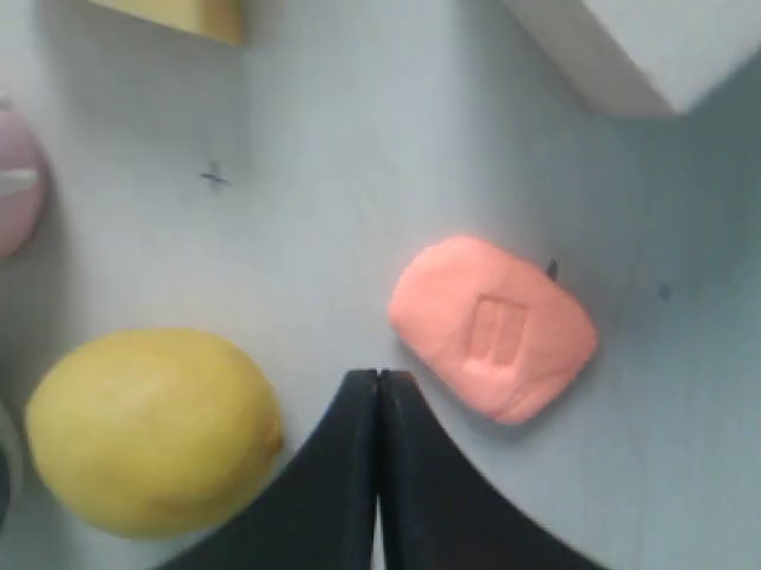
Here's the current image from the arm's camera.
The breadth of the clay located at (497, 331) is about 6cm.
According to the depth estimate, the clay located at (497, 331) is 16cm from the camera.
